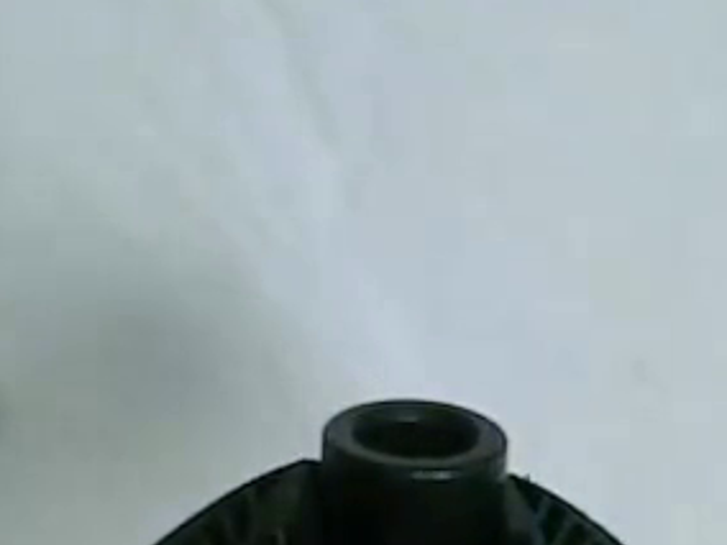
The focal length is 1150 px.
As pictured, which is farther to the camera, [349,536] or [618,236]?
[618,236]

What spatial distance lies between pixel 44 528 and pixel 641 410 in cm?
10.1

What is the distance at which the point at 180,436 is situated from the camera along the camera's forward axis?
19.2 cm

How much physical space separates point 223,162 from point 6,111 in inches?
1.38

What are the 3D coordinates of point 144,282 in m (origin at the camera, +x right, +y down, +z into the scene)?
(-0.035, 0.002, 0.190)

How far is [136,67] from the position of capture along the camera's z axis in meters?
0.19

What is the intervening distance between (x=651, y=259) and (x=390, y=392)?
1.87 inches

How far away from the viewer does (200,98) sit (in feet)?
0.61

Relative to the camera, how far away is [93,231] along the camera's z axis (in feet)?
0.62

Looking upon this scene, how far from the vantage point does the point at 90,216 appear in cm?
19.0

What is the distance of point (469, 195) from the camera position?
184 millimetres

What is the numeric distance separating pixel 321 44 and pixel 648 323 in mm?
68

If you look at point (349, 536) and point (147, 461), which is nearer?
point (349, 536)

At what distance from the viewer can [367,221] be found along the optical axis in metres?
0.19

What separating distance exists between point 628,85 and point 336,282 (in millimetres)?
56

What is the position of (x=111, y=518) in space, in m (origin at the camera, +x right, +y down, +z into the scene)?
(-0.042, 0.041, 0.194)

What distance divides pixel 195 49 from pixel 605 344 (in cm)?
8.0

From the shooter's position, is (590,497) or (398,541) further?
(590,497)

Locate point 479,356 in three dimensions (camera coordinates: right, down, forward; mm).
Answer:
(19, 14, 186)

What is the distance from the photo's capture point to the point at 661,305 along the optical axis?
0.18m

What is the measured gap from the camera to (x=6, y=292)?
0.631ft
